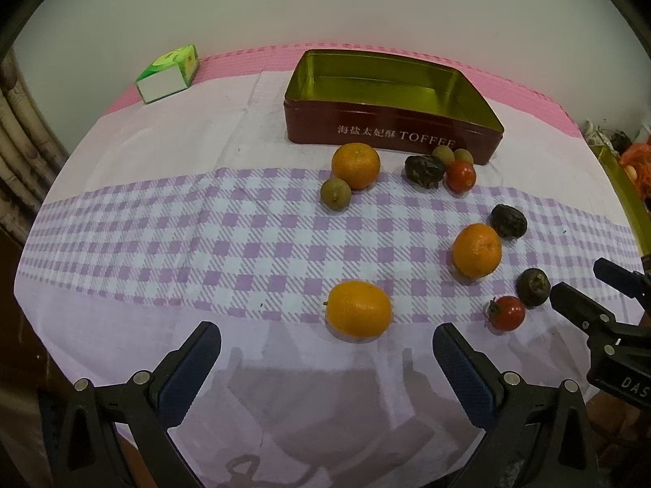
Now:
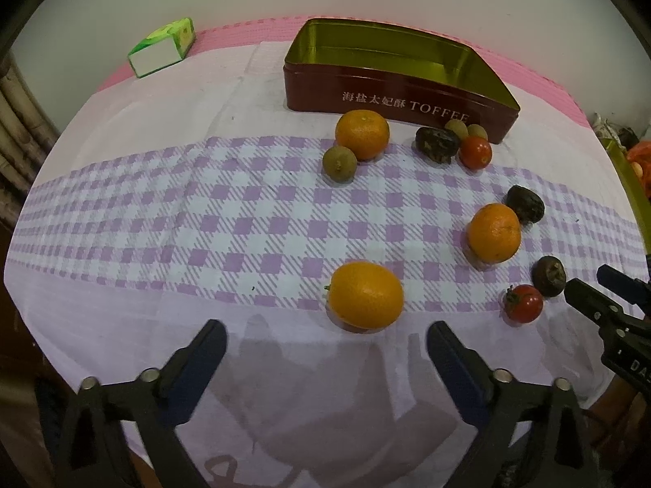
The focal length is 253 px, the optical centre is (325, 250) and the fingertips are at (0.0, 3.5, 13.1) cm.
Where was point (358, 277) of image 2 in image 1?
[351, 294]
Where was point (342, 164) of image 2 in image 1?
[338, 194]
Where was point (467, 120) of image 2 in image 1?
[453, 146]
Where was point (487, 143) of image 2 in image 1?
[472, 166]
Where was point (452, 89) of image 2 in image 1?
[439, 118]
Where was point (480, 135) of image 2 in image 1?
[465, 159]
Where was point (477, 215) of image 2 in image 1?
[460, 235]
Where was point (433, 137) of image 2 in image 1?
[420, 166]
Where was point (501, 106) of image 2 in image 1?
[486, 130]
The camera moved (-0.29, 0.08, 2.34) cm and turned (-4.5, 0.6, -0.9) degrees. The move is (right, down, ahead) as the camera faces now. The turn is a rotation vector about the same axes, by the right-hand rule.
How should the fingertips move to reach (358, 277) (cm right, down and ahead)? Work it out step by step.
Same point in image 1: (351, 294)
Lens distortion: small
Without the rotation = (351, 294) rotated by (4.5, -0.6, 0.9) degrees = (348, 274)
Disparity in x = 348 - 358 = -10 px
Pixels from centre = 348 - 325 = 23 px
Depth = (focal length * move right - pixels from centre * move ahead) / disparity = (253 * (-0.29) - 23 * 2.34) / (-10) = (-73.37 - 53.82) / (-10) = -127.19 / (-10) = 12.7 cm
Right of the camera = (x - centre x) * depth / focal length = (358 - 325) * 12.7 / 253 = 1.7 cm
Down from the camera = (y - centre y) * depth / focal length = (277 - 250) * 12.7 / 253 = 1.4 cm
Offset = (right, down, depth) - fingertips = (1.7, 1.4, 12.7) - (0.0, 3.5, 13.1) = (1.7, -2.1, -0.4) cm
Between the fingers? no
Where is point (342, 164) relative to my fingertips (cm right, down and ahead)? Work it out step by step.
Same point in image 1: (338, 194)
Lens distortion: too large to triangulate
Depth ≈ 16.2 cm
Right of the camera ≈ 1.1 cm
Down from the camera ≈ -5.8 cm
Offset = (right, down, depth) - fingertips = (1.1, -5.8, 16.2) - (0.0, 3.5, 13.1) = (1.1, -9.3, 3.1) cm
Between the fingers? no
